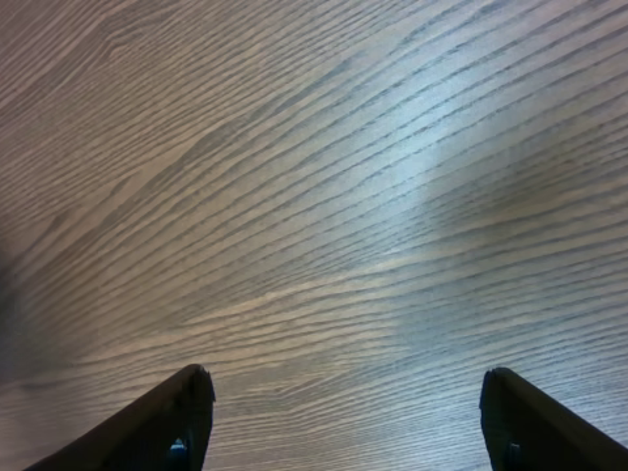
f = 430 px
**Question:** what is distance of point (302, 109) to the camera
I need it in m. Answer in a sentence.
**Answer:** Along the camera's viewing axis, point (302, 109) is 0.270 m out.

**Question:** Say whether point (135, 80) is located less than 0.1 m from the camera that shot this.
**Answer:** No

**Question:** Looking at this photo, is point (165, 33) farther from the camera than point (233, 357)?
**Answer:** No

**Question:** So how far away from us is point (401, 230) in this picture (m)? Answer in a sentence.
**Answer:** The z-distance from the camera to point (401, 230) is 0.266 m.

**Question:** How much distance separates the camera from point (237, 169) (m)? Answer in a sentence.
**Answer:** Point (237, 169) is at a depth of 0.296 m.

